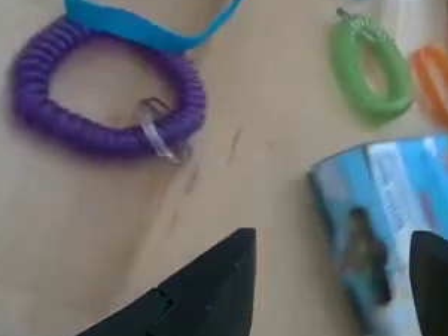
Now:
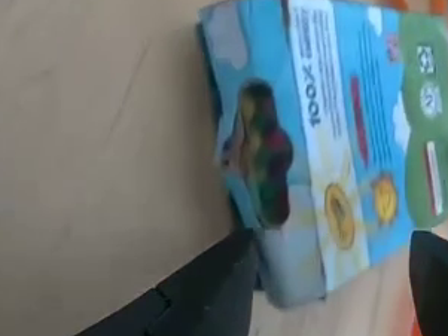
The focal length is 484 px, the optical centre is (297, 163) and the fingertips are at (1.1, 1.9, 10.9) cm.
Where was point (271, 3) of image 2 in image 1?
[357, 154]
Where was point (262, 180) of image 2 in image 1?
[370, 273]
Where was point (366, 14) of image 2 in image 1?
[423, 144]
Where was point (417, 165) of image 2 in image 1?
out of view
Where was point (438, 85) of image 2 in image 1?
out of view
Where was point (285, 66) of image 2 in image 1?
[373, 193]
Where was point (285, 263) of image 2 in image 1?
[394, 331]
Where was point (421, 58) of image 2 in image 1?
out of view
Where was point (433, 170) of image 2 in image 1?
out of view
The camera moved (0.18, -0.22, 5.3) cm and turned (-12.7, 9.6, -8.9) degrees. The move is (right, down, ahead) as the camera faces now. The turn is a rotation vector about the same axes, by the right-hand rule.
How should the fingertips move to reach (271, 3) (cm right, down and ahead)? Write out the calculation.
Match in image 1: (357, 154)
Lens distortion: small
Corrected for the turn = (357, 154) rotated by (12.7, -9.6, 8.9) degrees = (285, 48)
Parallax in y = 48 - 3 = 45 px
Pixels from centre = 48 - 163 = -115 px
Depth = (focal length * move down - pixels from centre * move ahead) / parallax = (484 * (-0.22) - (-115) * 5.3) / 45 = (-106.48 - (-609.5)) / 45 = 503.02 / 45 = 11.2 cm
Right of the camera = (x - centre x) * depth / focal length = (271 - 297) * 11.2 / 484 = -0.6 cm
Down from the camera = (y - centre y) * depth / focal length = (3 - 163) * 11.2 / 484 = -3.7 cm
Offset = (right, down, depth) - fingertips = (-0.6, -3.7, 11.2) - (1.1, 1.9, 10.9) = (-1.7, -5.6, 0.3) cm
Between the fingers? no
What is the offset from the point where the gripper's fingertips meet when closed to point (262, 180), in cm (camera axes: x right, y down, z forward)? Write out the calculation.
Match in image 1: (370, 273)
Lens distortion: small, but the parallax is too slight for a reliable depth
Estimated depth: about 10.8 cm
Right of the camera = (x - centre x) * depth / focal length = (262 - 297) * 10.8 / 484 = -0.8 cm
Down from the camera = (y - centre y) * depth / focal length = (180 - 163) * 10.8 / 484 = 0.4 cm
Offset = (right, down, depth) - fingertips = (-0.8, 0.4, 10.8) - (1.1, 1.9, 10.9) = (-1.9, -1.5, -0.1) cm
Between the fingers? maybe
